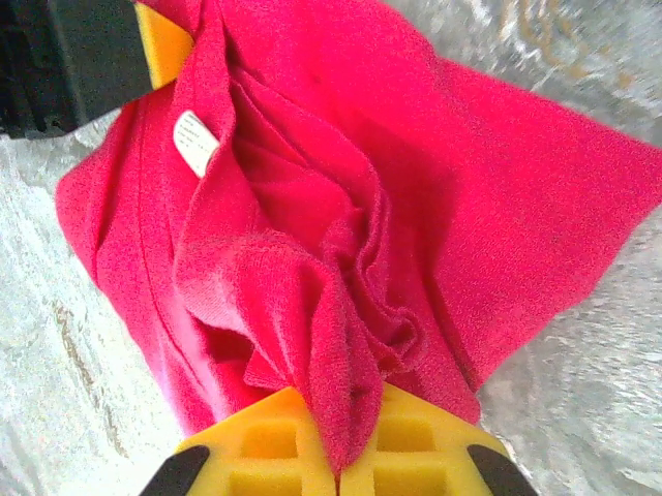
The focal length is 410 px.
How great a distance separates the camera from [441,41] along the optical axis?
0.551 ft

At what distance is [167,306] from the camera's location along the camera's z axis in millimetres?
175

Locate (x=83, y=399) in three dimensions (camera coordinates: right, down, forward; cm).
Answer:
(-16.5, 10.0, 26.4)

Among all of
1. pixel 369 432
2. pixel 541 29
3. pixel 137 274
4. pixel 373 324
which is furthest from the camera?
pixel 137 274

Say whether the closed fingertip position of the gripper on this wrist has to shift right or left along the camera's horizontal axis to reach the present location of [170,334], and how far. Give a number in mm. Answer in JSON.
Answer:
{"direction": "left", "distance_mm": 71}

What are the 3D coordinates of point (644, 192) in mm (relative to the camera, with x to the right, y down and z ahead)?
(101, -18, 129)

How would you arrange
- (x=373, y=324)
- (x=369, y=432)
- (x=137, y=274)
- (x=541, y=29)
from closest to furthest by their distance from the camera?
(x=369, y=432), (x=373, y=324), (x=541, y=29), (x=137, y=274)

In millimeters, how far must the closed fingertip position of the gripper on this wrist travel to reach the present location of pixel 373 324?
37

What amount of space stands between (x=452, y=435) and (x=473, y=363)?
84 mm

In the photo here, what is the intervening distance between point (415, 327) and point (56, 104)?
0.575ft

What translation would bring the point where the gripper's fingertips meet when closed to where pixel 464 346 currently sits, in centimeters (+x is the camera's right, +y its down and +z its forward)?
(4.6, 0.0, 5.0)

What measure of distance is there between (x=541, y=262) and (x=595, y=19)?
90mm

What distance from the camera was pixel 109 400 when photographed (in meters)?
0.252

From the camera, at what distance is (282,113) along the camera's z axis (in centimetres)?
17.4

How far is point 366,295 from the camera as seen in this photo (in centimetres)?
13.0

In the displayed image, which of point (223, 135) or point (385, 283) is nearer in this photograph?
point (385, 283)

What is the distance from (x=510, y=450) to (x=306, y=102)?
6.27 inches

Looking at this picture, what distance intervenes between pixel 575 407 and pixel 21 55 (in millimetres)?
249

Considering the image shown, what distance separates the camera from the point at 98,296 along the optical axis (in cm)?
26.3

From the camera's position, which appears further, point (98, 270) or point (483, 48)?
point (98, 270)

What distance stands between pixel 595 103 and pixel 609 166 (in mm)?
25

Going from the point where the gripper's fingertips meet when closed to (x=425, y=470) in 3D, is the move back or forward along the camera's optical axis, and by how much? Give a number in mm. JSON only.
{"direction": "back", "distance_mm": 35}

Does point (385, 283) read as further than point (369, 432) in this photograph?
Yes

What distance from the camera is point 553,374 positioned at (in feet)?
0.465

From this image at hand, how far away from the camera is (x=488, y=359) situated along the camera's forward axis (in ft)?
0.471

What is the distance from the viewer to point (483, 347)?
0.143 meters

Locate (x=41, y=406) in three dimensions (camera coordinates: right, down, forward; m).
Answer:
(-0.208, 0.113, 0.286)
